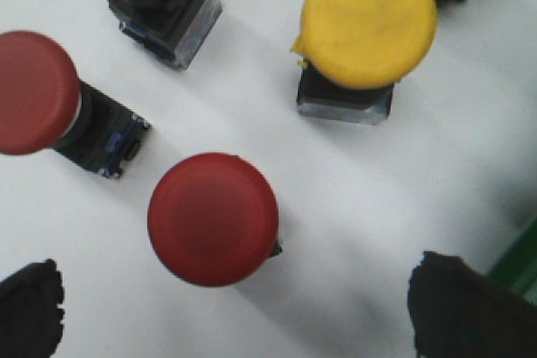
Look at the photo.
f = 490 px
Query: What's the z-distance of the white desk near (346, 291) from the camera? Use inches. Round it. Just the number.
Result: 8
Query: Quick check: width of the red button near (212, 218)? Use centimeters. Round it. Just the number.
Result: 4
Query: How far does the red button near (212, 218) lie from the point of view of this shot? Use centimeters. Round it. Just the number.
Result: 14
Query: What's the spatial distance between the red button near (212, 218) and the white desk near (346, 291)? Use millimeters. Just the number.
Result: 90
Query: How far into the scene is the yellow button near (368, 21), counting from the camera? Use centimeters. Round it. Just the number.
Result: 14
